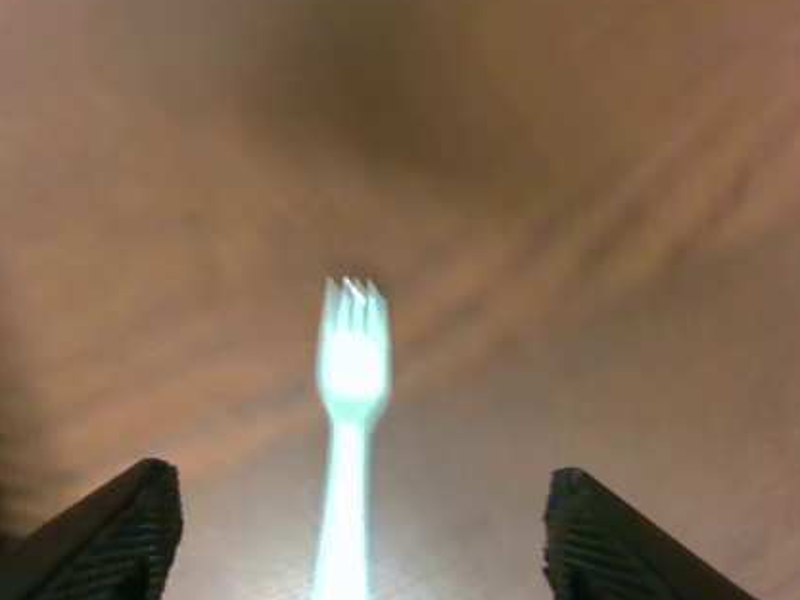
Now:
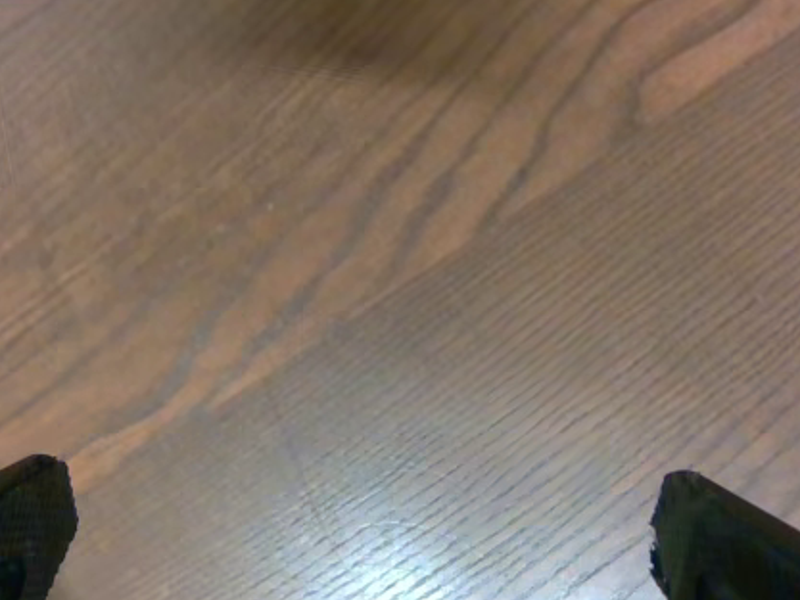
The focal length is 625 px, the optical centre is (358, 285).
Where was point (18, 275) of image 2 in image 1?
[133, 248]
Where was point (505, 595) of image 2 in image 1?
out of view
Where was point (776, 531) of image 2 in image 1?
on the gripper
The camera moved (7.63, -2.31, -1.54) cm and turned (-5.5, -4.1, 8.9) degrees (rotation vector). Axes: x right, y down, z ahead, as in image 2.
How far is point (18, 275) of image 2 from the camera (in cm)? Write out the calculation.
Match in image 1: (133, 248)
Lens distortion: small
Without the rotation = (133, 248) rotated by (5.5, 4.1, -8.9) degrees = (173, 221)
Shift in x = 173 - 18 = 155 px
Pixels from centre = 173 - 358 = -185 px
Depth = (focal length * move right - pixels from centre * move ahead) / shift = (625 * 7.63 - (-185) * (-1.54)) / 155 = (4768.75 - 284.9) / 155 = 4483.85 / 155 = 28.9 cm
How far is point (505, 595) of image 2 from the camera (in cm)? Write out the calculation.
Match in image 1: out of view, so can't triangulate
Estimated depth: about 26.3 cm
